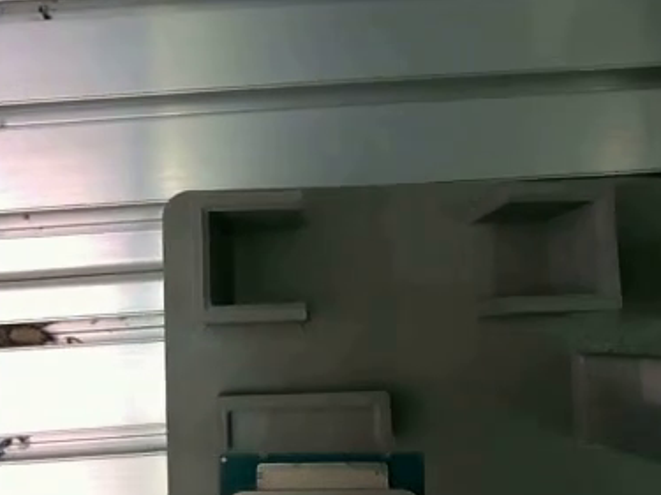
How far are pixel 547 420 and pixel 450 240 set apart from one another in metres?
0.071

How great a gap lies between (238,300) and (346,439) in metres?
0.060

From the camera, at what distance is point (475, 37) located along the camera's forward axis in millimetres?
264

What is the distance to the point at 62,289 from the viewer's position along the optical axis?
243 mm

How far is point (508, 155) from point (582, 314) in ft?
0.205

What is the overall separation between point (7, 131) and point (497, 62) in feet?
0.593

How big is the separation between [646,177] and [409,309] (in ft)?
0.340

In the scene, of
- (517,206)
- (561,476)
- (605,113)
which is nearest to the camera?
(517,206)

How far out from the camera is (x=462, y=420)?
24.2cm

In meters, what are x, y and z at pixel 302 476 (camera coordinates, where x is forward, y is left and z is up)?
(0.147, 0.006, -0.049)

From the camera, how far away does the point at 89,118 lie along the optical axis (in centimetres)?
25.2

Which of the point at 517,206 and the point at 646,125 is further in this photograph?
the point at 646,125

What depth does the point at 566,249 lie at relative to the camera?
0.771ft

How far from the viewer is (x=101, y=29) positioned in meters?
0.254

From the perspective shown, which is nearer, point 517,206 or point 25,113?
point 517,206

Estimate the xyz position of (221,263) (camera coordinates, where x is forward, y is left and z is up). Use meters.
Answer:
(0.221, 0.035, -0.005)

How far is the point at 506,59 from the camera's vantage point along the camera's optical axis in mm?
264

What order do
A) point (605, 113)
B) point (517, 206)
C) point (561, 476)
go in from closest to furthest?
point (517, 206) → point (561, 476) → point (605, 113)

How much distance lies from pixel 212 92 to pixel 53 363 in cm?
11.3

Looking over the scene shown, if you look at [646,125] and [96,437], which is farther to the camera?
[646,125]

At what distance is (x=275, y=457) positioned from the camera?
14.7cm

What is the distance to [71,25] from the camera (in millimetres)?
253

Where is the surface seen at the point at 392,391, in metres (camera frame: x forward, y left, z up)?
(0.241, -0.021, -0.050)
